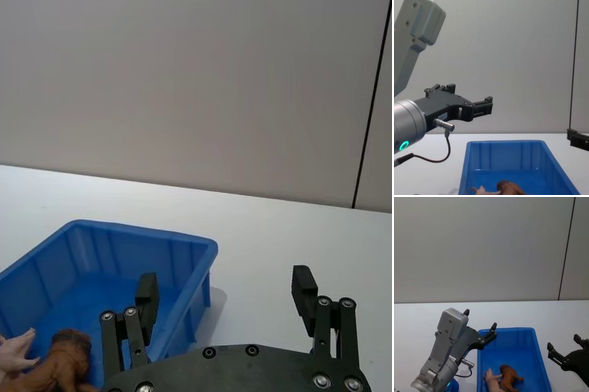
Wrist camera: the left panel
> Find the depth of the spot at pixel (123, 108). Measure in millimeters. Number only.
562
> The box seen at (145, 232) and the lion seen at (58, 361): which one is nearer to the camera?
lion
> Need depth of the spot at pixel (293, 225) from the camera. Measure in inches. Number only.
18.0
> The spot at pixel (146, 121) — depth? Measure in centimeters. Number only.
56.0
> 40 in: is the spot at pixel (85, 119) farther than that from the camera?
No
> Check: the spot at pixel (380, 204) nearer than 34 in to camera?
Yes
